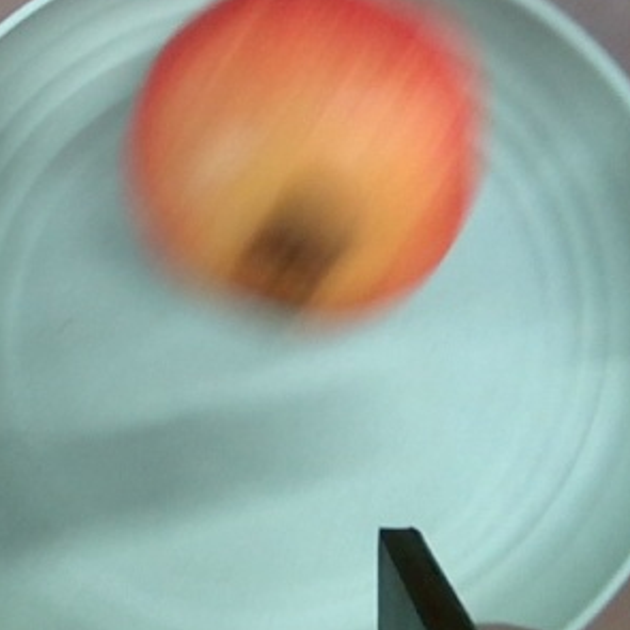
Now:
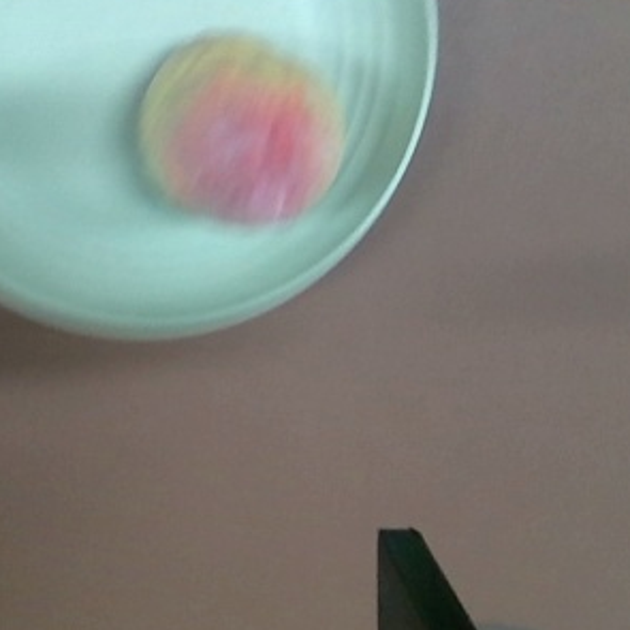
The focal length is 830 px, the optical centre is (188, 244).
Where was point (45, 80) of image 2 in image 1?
[136, 419]
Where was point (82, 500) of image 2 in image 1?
out of view
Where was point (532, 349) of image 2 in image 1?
out of view
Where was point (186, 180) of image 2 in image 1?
hidden
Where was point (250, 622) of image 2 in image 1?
out of view
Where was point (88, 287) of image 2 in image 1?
out of view
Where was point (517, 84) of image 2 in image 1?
out of view
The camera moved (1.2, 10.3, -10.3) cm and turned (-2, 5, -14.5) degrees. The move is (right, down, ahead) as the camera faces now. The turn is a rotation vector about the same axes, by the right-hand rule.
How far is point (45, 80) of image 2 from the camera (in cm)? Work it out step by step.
In image 1: (136, 419)
Lens distortion: small
With the camera's turn undone = (136, 419) rotated by (2, -5, 14.5) degrees = (25, 363)
Disparity in y = 363 - 80 = 283 px
Pixels from centre = 363 - 244 = 119 px
Depth = (focal length * move down - pixels from centre * move ahead) / disparity = (830 * 10.3 - 119 * (-10.3)) / 283 = (8549 - (-1225.7)) / 283 = 9774.7 / 283 = 34.5 cm
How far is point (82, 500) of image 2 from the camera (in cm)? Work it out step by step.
In image 1: out of view, so can't triangulate
Depth by eye ≈ 38.9 cm
